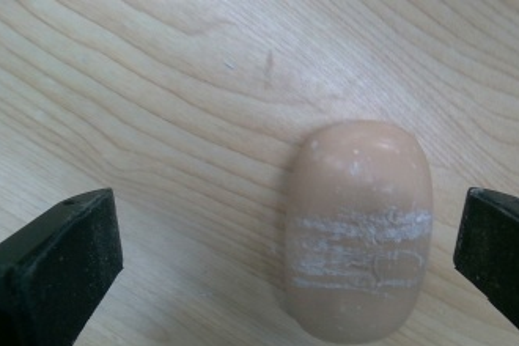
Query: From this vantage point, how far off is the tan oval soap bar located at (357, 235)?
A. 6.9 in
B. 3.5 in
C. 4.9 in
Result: C
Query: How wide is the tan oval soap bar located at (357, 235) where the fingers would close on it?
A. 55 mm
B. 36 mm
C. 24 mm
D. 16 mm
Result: A
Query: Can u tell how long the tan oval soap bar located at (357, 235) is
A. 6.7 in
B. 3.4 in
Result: B
